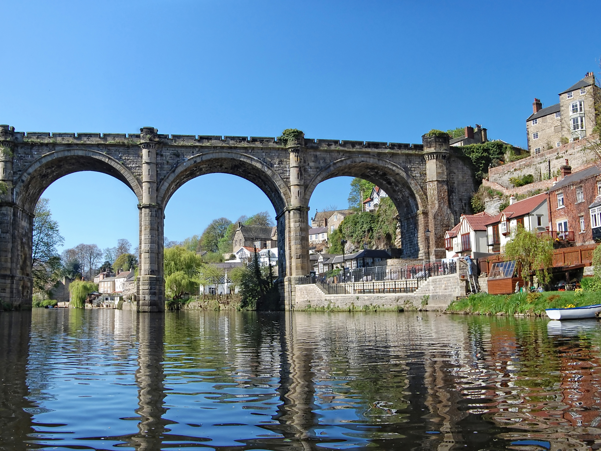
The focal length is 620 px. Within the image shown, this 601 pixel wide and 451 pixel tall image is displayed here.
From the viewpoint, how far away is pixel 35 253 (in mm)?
55575

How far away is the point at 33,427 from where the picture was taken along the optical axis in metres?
5.34

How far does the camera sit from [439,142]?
44.8 metres

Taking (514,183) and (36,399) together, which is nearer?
(36,399)

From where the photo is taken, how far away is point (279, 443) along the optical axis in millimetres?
4710

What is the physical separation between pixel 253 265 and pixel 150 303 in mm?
13392

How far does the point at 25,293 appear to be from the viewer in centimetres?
4210

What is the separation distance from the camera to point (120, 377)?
27.7ft

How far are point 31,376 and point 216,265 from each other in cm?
7126

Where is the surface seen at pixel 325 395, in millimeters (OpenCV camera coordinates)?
(271, 1861, 6774)

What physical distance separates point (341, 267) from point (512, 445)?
60.0 meters

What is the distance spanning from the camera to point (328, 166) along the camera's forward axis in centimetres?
4320

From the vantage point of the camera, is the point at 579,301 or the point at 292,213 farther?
the point at 292,213

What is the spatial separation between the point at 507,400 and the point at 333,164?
37.6 m

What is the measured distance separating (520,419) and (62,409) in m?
4.33

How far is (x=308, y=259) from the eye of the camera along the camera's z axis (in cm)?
4196

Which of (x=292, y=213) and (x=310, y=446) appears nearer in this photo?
(x=310, y=446)

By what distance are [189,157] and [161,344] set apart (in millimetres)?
28349

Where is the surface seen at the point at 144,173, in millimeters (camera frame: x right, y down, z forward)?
(-10111, -3351, 40172)

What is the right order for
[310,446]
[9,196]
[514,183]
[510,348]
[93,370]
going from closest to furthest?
[310,446] → [93,370] → [510,348] → [9,196] → [514,183]

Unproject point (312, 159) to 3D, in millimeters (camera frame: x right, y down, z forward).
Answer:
(813, -4582, 43055)

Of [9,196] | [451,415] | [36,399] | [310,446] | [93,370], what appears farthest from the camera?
[9,196]

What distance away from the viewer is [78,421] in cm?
561
